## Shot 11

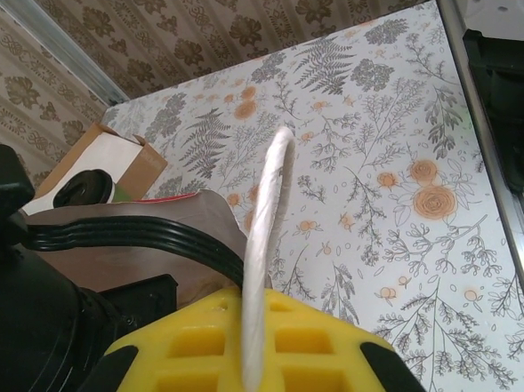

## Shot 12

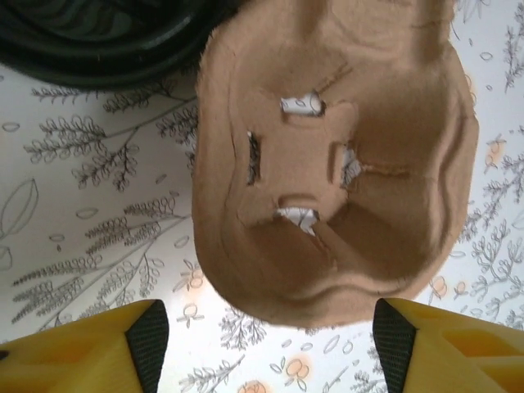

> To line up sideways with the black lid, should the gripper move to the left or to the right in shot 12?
left
